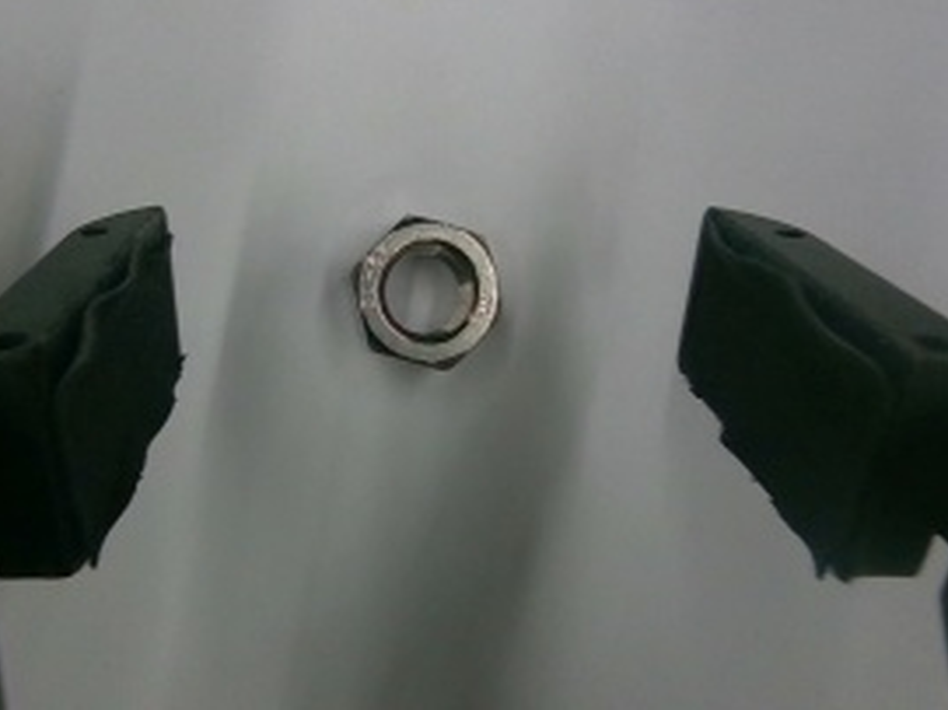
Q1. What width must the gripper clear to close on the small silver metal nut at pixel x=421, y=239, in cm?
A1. 2.2 centimeters

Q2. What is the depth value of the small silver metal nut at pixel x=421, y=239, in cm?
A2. 11.4 centimeters

